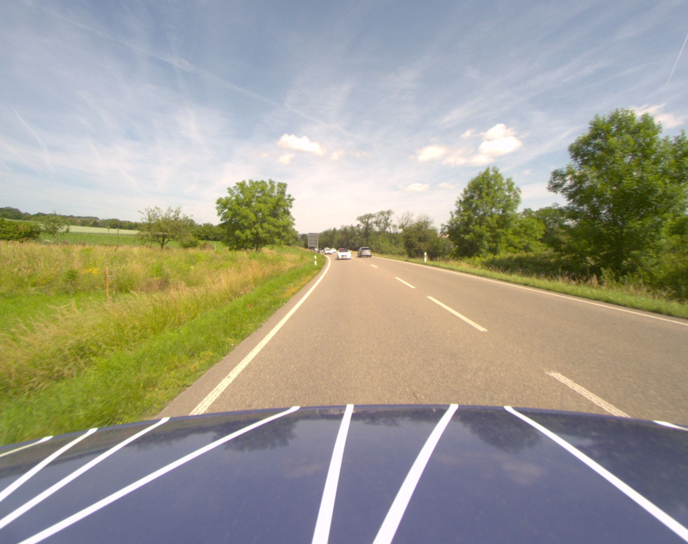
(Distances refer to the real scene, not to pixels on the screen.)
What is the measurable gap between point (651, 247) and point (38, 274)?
32.8 m

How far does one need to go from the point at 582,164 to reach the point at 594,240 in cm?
587

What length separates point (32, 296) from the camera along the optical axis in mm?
11322

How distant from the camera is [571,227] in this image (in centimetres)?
1959

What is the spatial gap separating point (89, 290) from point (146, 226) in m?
25.1

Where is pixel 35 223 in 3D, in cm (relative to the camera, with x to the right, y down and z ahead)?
(-3592, -571, 3639)

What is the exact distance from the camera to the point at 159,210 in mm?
33912

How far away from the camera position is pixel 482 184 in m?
34.1

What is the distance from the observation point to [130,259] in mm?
20194

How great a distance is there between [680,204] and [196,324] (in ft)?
73.4

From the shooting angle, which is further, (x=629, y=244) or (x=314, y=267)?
(x=314, y=267)

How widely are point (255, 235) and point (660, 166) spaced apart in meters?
36.3

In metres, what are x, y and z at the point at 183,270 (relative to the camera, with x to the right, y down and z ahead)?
(-7.61, -0.08, 14.83)

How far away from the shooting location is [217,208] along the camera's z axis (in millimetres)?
36097

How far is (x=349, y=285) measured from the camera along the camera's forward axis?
1392 cm

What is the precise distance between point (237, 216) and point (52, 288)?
23.8 m

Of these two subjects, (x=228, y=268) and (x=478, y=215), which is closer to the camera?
(x=228, y=268)

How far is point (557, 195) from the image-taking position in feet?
71.9

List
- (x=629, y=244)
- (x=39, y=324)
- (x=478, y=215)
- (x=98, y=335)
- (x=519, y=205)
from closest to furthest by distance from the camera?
(x=98, y=335), (x=39, y=324), (x=629, y=244), (x=519, y=205), (x=478, y=215)

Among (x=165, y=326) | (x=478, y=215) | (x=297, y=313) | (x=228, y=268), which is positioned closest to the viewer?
(x=165, y=326)

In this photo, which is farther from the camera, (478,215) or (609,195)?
(478,215)

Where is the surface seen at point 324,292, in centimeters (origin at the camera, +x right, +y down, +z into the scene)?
(-74, 77, 1197)

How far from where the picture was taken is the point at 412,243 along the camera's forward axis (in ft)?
135
